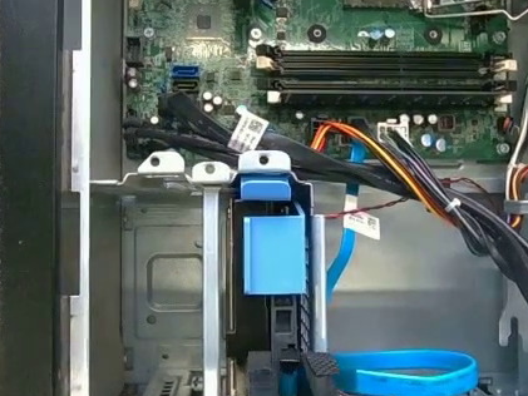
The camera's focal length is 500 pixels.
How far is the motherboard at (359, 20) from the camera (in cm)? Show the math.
True size ≈ 24.3 cm
Edge pixels: (126, 20), (507, 20)
Size in the image = 507 - 126 = 381 px
Depth = focal length · true size / size in the image = 500 · 24.3 / 381 = 31.9 cm
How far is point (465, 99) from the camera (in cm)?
29.7
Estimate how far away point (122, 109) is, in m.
0.300
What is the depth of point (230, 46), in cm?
30.9
